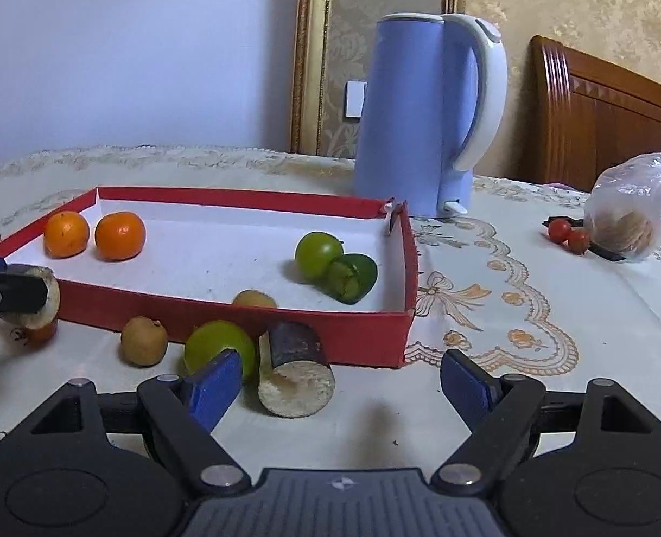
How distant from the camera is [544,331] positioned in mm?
250

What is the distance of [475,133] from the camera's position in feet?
1.226

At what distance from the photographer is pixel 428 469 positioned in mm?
154

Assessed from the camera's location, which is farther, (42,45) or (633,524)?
(42,45)

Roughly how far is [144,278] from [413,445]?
0.224 metres

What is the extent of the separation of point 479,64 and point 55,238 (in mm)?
425

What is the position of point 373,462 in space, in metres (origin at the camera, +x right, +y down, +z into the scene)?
(0.018, 0.083, 0.158)

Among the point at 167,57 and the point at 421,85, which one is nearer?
the point at 421,85

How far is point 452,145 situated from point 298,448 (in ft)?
1.177

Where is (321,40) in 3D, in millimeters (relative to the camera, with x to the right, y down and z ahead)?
(-25, -536, 853)

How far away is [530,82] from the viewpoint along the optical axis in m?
0.967

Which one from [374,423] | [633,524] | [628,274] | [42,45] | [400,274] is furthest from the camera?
[42,45]

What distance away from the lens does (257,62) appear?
0.958 m

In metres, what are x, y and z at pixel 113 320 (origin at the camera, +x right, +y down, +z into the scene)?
(-0.131, 0.032, 0.218)

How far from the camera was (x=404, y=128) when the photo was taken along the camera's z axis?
1.373 feet

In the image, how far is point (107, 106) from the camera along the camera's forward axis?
962mm

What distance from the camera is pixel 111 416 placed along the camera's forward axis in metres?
0.082

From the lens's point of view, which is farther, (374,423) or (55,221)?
(55,221)

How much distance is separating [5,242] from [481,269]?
1.328ft

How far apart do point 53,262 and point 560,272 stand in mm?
459

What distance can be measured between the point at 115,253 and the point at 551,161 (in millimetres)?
1019

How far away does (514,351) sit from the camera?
23.2 centimetres

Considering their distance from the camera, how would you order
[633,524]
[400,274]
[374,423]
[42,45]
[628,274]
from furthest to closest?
[42,45] → [628,274] → [400,274] → [374,423] → [633,524]
